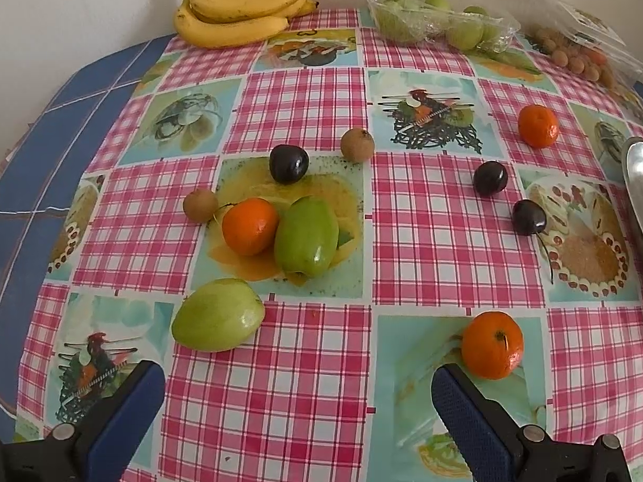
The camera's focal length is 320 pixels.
- the green mango at (309, 230) width across: 35 millimetres
- farther one between the green mango at (309, 230) and the orange at (492, 338): the green mango
